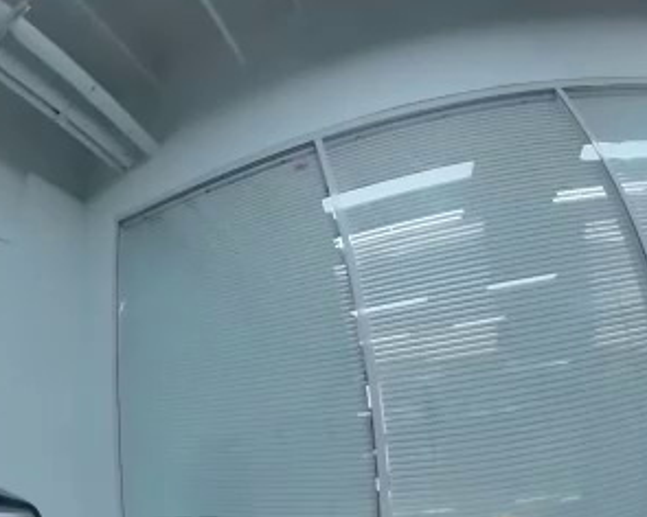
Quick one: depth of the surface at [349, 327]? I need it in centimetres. 116.8
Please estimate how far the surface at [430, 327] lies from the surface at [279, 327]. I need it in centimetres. 51.3
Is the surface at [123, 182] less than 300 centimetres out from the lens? yes
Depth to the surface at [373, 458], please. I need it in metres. 0.976
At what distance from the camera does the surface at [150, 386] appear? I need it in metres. 1.161
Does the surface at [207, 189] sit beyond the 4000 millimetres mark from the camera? no
